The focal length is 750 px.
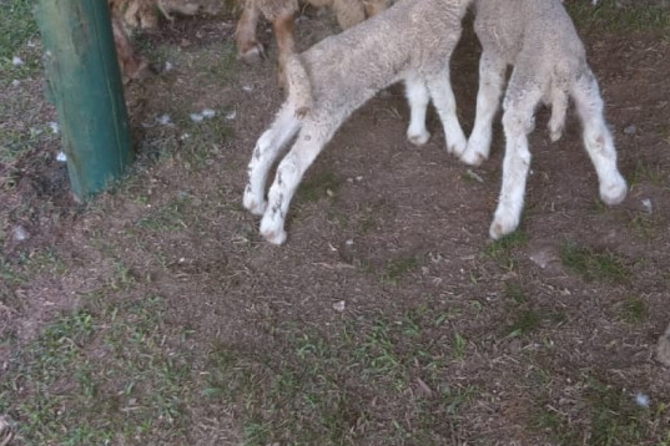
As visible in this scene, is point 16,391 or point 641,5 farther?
point 641,5

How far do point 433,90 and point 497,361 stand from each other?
5.06ft

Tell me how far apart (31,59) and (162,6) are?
97cm

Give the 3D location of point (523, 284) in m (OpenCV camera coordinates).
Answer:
(0.85, 0.28, 3.41)

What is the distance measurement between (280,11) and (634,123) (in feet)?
7.20

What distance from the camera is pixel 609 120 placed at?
4.42 m

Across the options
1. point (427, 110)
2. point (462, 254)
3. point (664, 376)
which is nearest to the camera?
point (664, 376)

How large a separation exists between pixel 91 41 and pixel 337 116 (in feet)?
4.00

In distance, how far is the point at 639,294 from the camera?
3.32 meters

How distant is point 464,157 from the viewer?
410cm

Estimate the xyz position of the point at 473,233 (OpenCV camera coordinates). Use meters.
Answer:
(0.68, 0.05, 3.68)

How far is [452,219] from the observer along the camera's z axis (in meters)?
3.77

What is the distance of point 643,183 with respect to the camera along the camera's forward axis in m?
3.92

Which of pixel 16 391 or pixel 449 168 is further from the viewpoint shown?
pixel 449 168

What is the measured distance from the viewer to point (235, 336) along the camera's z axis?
10.5 feet

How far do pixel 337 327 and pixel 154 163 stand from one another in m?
1.52

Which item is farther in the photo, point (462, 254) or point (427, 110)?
point (427, 110)

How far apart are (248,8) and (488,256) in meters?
2.51

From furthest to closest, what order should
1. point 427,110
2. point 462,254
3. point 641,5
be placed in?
point 641,5
point 427,110
point 462,254

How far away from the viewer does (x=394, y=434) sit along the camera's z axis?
2809mm

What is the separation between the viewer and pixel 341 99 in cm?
350

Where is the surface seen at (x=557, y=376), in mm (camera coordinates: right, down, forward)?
(879, 610, 2989)

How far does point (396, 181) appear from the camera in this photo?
4034mm
